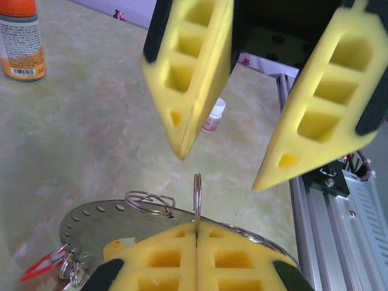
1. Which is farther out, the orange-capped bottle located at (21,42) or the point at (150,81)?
the orange-capped bottle located at (21,42)
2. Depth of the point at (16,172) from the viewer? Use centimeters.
roughly 24.2 centimetres
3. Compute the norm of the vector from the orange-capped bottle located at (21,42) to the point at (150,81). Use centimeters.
roughly 32.1 centimetres
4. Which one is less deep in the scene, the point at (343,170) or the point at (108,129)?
the point at (108,129)
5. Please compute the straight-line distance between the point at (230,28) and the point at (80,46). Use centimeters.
roughly 47.1 centimetres
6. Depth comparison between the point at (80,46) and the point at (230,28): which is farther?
the point at (80,46)
